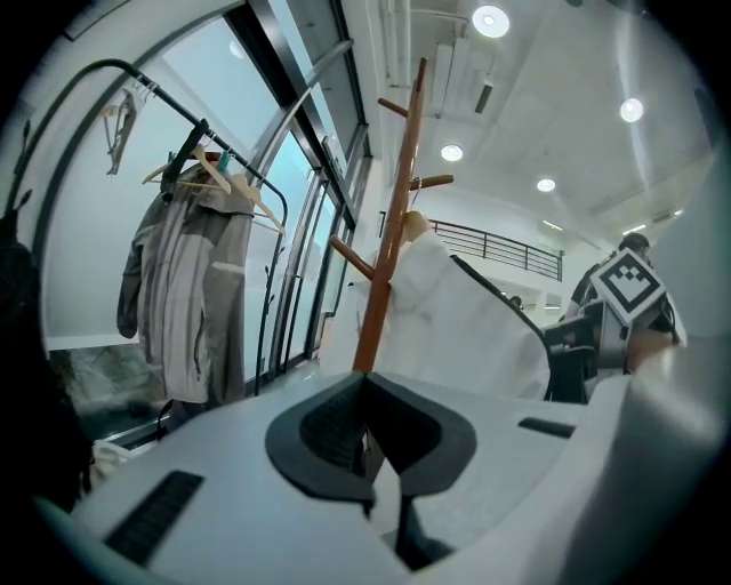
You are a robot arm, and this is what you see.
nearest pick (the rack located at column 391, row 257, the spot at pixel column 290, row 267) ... The rack located at column 391, row 257.
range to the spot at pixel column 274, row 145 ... 3.1 feet.
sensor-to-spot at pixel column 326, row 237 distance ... 7.7 feet.
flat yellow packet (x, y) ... Not visible.
